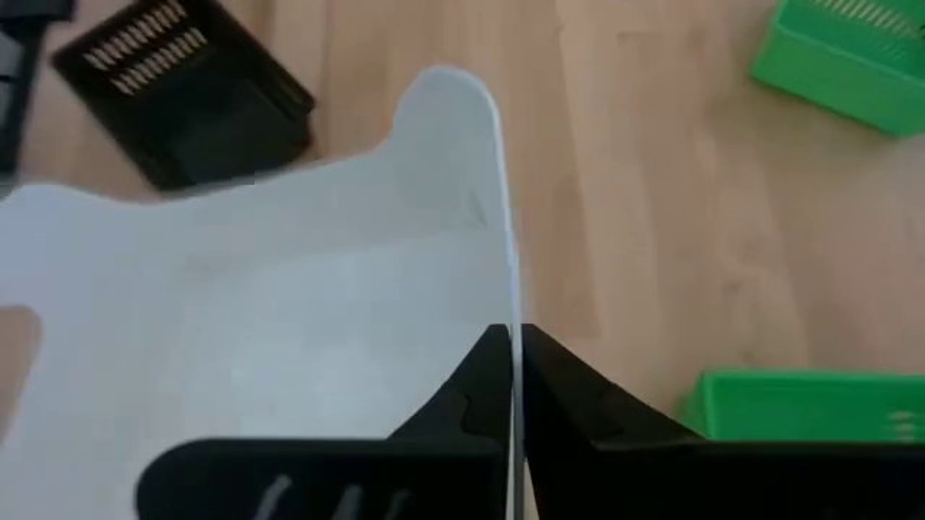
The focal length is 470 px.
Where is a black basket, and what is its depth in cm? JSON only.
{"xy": [197, 101], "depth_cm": 35.5}
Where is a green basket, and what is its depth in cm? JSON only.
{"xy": [843, 67], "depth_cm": 31.6}
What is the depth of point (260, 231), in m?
0.160
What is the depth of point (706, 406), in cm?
24.8
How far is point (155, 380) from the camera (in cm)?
17.2
